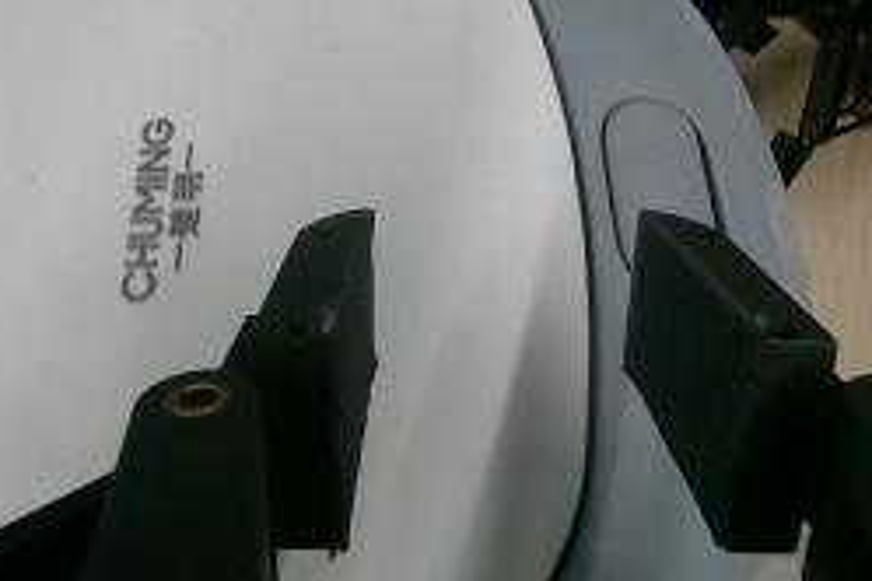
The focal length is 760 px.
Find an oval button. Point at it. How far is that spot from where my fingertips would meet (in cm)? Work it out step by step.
Where the fingertips would meet: pixel (506, 264), depth: about 11.2 cm
Oval button: pixel (660, 176), depth: about 14.5 cm
Forward = object depth - fingertip depth = 14.5 - 11.2 = 3.3 cm
Right of the fingertips: about 3.3 cm
Down from the fingertips: about -1.5 cm
Total distance = sqrt(forward^2 + right^2 + down^2) = sqrt(3.3^2 + 3.3^2 + (-1.5)^2) = 4.9 cm
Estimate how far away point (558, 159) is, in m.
0.148
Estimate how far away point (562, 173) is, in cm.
14.7
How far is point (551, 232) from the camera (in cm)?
14.1
